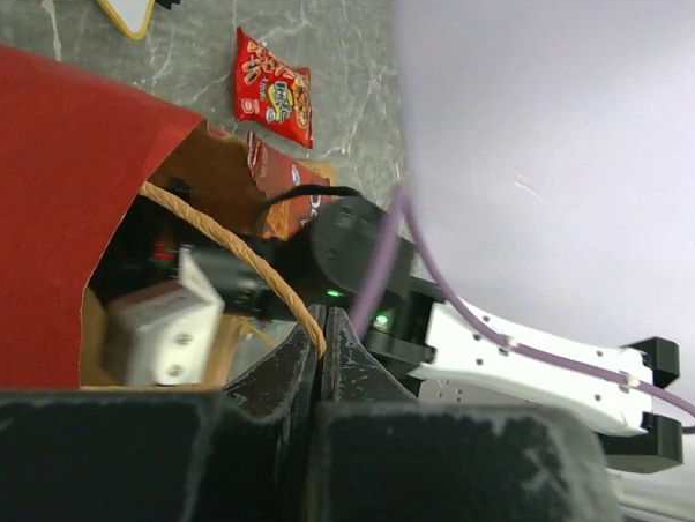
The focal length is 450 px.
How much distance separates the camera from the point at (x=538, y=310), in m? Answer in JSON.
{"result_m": 0.799}

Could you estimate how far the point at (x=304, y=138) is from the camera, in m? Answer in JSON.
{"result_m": 0.622}

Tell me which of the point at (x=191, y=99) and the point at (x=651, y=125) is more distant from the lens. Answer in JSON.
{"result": "point at (x=651, y=125)"}

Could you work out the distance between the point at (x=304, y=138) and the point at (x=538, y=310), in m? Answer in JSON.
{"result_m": 0.506}

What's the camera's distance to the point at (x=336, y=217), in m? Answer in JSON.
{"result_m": 0.246}

